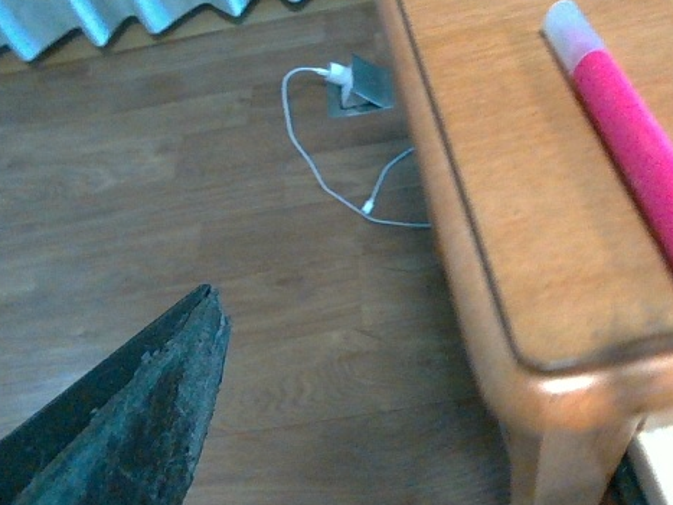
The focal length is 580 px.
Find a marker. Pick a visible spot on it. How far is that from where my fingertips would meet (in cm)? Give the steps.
Where the fingertips would meet: at (454, 299), depth ~ 10.2 cm
Marker: at (649, 165), depth ~ 16.9 cm
Ahead = object depth - fingertip depth = 16.9 - 10.2 = 6.7 cm
Right of the fingertips ~ 6.4 cm
Down from the fingertips ~ -2.7 cm
Distance = sqrt(ahead**2 + right**2 + down**2) = sqrt(6.7**2 + 6.4**2 + (-2.7)**2) = 9.7 cm
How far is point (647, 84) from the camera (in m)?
0.215
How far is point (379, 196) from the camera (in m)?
0.894
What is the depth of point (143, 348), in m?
0.079
